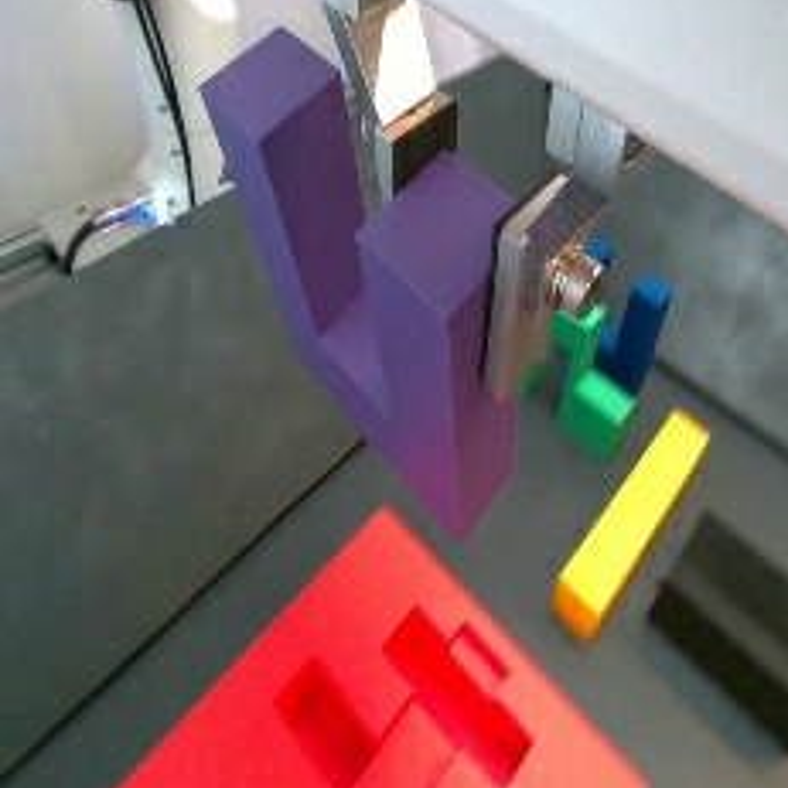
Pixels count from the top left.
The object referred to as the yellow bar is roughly 8.1 in long.
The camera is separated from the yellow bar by 16.4 in.
